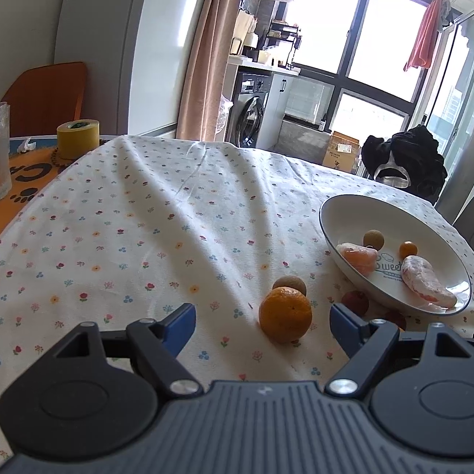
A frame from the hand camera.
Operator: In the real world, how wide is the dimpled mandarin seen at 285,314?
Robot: Approx. 1.5 inches.
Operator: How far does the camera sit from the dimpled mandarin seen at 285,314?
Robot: Approx. 7.0 inches.
